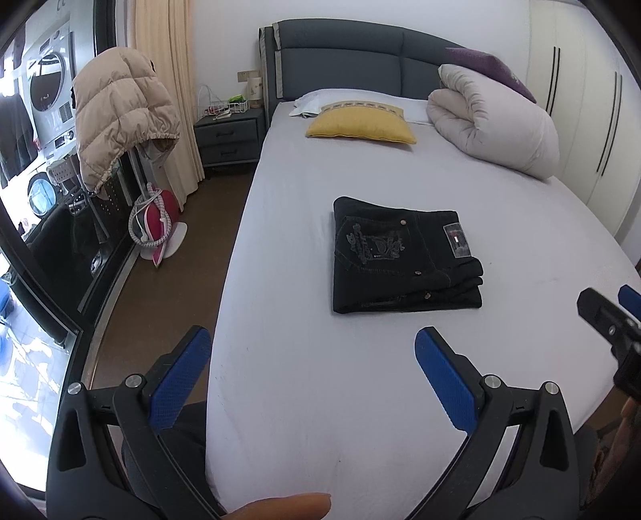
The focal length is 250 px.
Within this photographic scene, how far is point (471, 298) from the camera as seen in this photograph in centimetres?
33.3

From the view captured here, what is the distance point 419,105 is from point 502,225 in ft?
3.787

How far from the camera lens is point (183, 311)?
36.94 inches

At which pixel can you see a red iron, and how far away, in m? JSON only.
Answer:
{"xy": [154, 224], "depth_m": 0.977}

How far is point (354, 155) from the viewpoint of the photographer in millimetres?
710

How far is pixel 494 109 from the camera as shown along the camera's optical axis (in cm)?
62.5

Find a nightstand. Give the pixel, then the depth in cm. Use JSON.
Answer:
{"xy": [228, 138], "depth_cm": 137.8}

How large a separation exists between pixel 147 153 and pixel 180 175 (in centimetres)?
39.1

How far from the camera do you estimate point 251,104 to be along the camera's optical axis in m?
1.437

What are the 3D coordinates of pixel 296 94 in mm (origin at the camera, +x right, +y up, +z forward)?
(-103, 1095, 1372)

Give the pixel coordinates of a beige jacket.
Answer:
(120,112)

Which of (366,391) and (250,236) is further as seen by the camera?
(250,236)

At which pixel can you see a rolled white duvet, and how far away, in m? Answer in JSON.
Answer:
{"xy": [497, 128], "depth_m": 0.650}

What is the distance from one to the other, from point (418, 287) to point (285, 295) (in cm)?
19.4

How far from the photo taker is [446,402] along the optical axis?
0.240ft

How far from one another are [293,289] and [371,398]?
0.636ft

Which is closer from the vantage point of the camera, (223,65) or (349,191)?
(349,191)

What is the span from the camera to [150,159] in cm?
90.2

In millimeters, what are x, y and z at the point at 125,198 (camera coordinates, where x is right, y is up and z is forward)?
(-1085, 353, 1104)

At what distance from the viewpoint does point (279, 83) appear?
132.0 centimetres

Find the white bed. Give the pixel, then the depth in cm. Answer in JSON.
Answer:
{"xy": [321, 380], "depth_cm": 27.3}

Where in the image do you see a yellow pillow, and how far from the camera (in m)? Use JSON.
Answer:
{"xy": [361, 126], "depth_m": 0.784}
